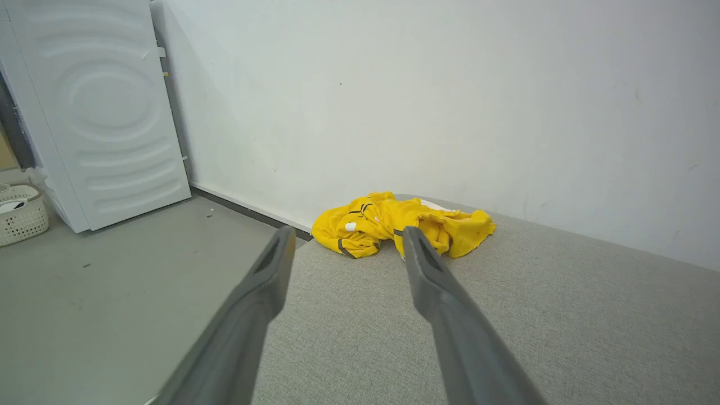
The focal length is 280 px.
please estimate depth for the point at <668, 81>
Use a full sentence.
The distance from the camera to the point at <668, 81> is 0.437 meters.
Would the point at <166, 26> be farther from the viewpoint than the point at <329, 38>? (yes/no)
Yes
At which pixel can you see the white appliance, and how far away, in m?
<106, 112>, 1.055 meters
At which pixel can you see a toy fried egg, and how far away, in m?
The camera can't see the toy fried egg from here.
